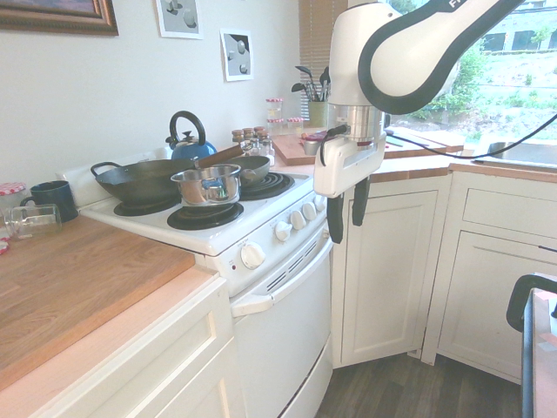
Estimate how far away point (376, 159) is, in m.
0.605
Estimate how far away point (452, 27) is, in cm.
34.3
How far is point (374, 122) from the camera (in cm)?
50.4
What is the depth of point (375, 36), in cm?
38.7
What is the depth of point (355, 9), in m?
0.453
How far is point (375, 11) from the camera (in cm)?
45.0
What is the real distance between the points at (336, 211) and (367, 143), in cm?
11.6
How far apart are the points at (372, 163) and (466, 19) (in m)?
0.280
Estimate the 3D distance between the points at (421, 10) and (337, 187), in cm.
23.5
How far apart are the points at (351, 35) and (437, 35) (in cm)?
14.2
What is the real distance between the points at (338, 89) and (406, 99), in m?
0.140
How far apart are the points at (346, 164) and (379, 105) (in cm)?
11.3
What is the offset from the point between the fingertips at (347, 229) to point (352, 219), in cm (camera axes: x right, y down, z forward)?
1.7, -1.8, 3.3
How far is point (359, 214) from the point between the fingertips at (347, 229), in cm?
4.3
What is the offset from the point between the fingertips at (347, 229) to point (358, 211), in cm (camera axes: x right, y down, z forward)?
2.4, -3.3, 2.1
